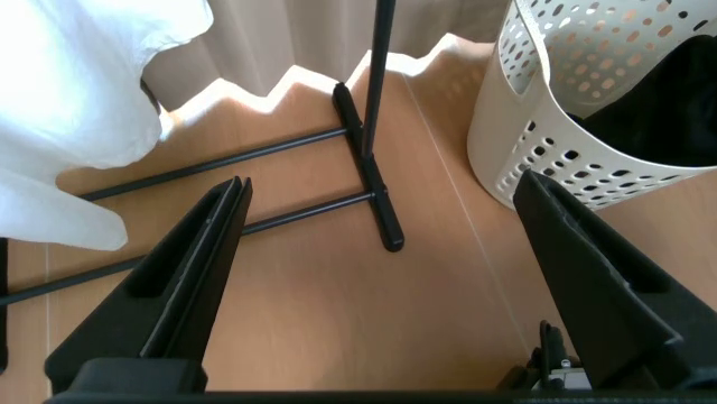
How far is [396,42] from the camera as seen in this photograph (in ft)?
2.762

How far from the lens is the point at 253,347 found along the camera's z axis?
65.5 cm

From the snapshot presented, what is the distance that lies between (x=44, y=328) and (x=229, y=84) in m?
0.600

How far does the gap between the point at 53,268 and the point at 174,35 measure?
526 mm

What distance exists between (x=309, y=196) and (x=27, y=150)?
46.6cm

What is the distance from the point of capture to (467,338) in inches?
26.22

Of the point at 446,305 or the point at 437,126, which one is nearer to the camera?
the point at 446,305

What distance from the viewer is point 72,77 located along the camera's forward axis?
343mm

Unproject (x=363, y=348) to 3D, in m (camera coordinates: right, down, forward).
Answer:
(0.014, 0.268, 0.657)

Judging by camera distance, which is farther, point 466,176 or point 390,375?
point 466,176

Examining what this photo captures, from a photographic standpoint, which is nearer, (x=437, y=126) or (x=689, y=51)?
(x=689, y=51)

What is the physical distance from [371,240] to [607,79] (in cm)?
59.1

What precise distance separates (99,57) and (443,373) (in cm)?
66.8

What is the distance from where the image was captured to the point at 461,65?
0.927 meters

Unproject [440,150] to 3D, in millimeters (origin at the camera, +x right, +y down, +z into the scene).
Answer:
(189, -107, 823)

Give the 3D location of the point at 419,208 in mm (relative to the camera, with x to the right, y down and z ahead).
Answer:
(132, 19, 766)

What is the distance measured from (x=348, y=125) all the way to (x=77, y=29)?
530 mm

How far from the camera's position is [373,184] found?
2.461 ft

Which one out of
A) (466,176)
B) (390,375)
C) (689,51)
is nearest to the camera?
(689,51)

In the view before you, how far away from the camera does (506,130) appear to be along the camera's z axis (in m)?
0.591

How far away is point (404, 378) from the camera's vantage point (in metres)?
0.638

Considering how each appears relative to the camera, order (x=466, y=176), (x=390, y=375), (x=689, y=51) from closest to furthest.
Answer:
(x=689, y=51) < (x=390, y=375) < (x=466, y=176)

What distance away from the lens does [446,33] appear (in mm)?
857
